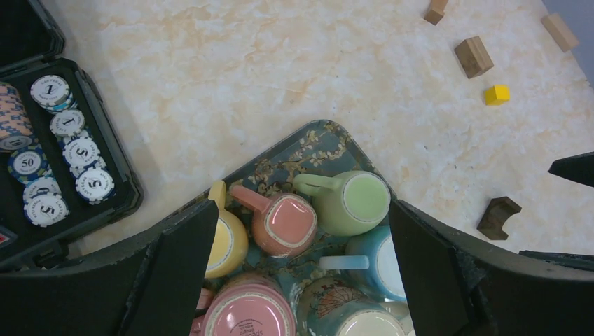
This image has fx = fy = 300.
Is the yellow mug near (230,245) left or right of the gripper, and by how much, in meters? 0.071m to the left
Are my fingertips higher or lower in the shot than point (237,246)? Higher
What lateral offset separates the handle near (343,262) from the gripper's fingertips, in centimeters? 4.8cm to the right
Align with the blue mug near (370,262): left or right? Right
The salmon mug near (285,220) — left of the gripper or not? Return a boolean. True
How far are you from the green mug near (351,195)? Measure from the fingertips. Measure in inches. 7.5in
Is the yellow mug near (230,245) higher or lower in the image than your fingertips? Lower
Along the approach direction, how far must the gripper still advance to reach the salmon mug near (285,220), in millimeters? 79mm
